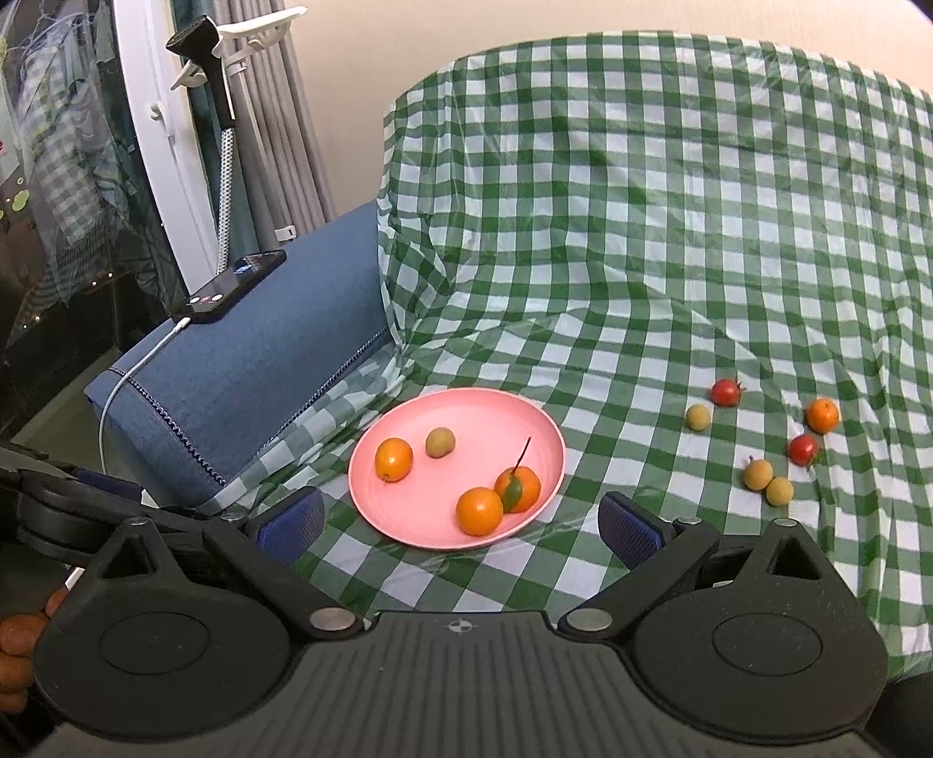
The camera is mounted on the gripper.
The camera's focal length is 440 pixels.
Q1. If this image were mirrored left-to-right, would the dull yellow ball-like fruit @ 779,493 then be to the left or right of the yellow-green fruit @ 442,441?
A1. Left

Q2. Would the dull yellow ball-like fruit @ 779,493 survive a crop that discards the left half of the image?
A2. Yes

